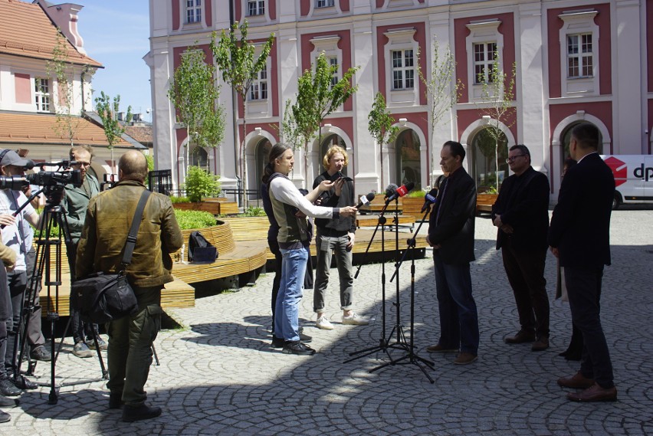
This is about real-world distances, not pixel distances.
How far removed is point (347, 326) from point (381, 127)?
86.4 feet

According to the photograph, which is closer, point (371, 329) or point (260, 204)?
point (371, 329)

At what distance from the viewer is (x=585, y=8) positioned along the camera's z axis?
31391 mm

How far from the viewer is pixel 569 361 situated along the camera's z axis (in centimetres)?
638

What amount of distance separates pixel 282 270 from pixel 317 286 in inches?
35.6

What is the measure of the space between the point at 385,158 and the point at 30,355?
2945 centimetres

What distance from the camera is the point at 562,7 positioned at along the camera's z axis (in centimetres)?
3170

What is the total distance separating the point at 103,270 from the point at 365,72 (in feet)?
102

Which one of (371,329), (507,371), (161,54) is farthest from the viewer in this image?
(161,54)

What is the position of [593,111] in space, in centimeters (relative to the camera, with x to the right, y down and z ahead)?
(1161, -463, 3159)

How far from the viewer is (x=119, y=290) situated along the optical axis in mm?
4844

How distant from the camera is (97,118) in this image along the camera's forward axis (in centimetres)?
4200

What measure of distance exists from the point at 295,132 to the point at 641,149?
586 inches

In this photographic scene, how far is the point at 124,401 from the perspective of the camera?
5.00 metres

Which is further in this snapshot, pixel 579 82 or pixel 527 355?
pixel 579 82

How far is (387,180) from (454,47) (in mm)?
6867

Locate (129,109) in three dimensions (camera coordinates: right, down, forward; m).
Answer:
(-11.07, -6.10, 40.75)

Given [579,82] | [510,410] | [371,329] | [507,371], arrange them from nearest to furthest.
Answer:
[510,410], [507,371], [371,329], [579,82]

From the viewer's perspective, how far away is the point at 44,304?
723 centimetres

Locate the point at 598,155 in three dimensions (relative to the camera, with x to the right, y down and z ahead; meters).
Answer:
(2.13, -0.49, 5.69)

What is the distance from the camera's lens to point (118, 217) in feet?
16.3

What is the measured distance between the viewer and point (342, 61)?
3562 cm

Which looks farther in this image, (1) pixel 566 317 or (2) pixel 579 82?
(2) pixel 579 82
